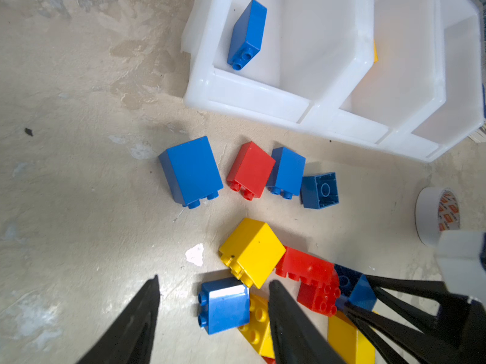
If you trim the photo inward from its left edge, which gets cut off first, the yellow brick at (349,343) or the small blue brick at (223,296)? -> the small blue brick
Would a leftward swipe starting at the yellow lego at (252,252), as seen by the camera, head toward the yellow brick at (349,343)? -> no
In a top-to-bottom list of what's in the photo, would the small blue brick at (223,296) be placed ahead of the large blue brick at (189,164)? -> no
A caption banner slides in from one edge of the photo. From which edge, bottom or top, must it come to cover the yellow lego at (252,252) before the yellow brick at (349,343)? -> top
